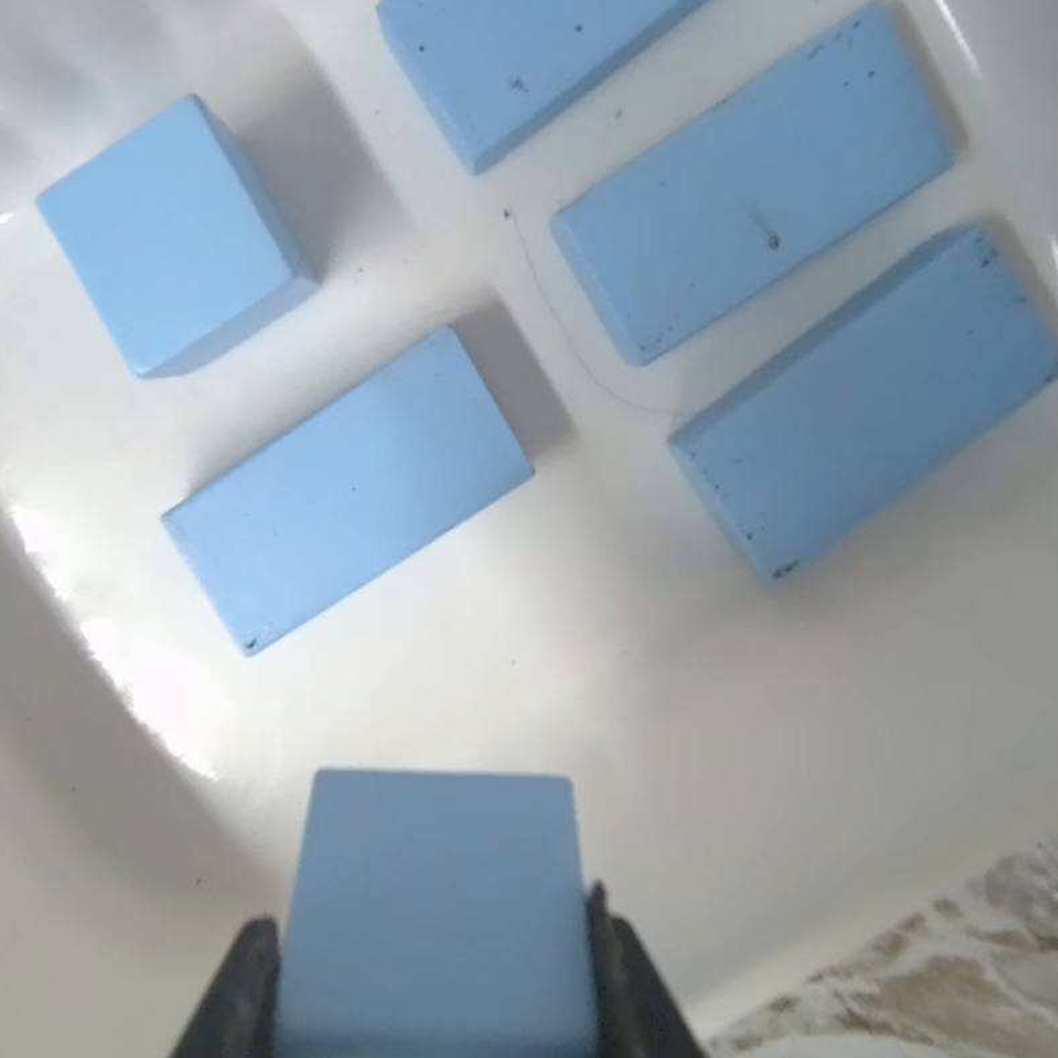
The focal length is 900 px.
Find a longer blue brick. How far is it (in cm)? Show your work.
Location: (933, 354)
Edge pixels: (718, 517), (1024, 286)
Size in the image = sqrt((1024 - 718)^2 + (517 - 286)^2) = 383 px
Real size: about 6.2 cm
Distance from the camera = focal length * real size / size in the image = 900 * 6.2 / 383 = 14.6 cm
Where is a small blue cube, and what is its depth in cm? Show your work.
Location: (165, 220)
Edge pixels: (90, 296), (263, 188)
Size in the image = sqrt((263 - 90)^2 + (296 - 188)^2) = 204 px
Real size: about 3.1 cm
Distance from the camera = focal length * real size / size in the image = 900 * 3.1 / 204 = 13.7 cm
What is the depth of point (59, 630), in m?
0.17
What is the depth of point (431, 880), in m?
0.09
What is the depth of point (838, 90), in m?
0.15
